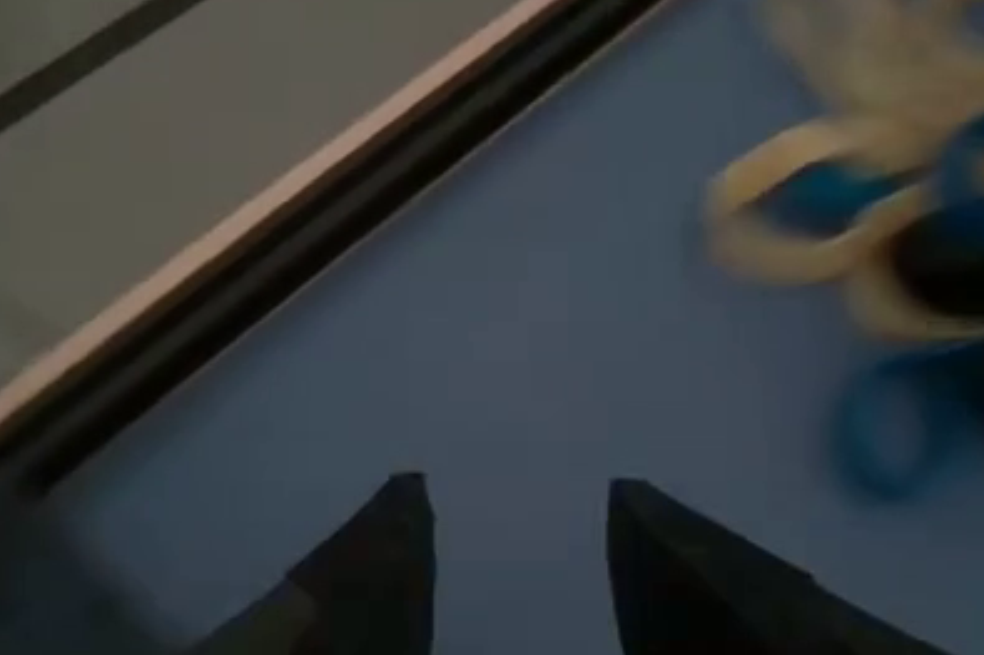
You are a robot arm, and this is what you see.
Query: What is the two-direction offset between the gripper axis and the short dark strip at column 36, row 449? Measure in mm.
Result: left: 142 millimeters; down: 52 millimeters
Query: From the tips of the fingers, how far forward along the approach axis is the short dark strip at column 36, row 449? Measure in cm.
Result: ~13.3 centimeters
